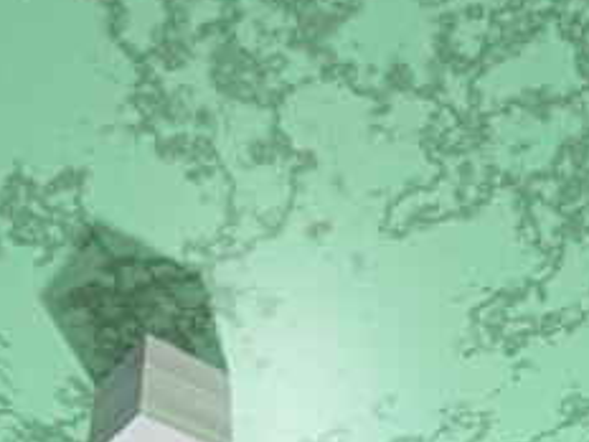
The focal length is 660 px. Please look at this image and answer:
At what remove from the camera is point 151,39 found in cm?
20.8

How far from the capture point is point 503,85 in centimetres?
23.1

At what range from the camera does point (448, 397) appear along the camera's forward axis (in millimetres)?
326

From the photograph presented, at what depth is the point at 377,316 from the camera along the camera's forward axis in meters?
0.29

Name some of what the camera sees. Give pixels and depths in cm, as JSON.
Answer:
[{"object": "block", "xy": [161, 420], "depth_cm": 24.8}]

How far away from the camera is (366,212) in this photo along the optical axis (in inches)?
10.09
